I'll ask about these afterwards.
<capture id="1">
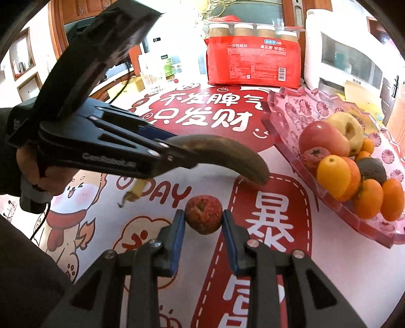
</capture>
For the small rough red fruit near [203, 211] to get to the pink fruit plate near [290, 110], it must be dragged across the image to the right.
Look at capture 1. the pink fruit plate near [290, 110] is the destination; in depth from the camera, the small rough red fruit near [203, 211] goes farther
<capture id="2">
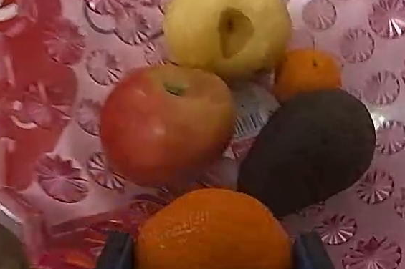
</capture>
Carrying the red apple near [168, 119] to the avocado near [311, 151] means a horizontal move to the right in the frame.
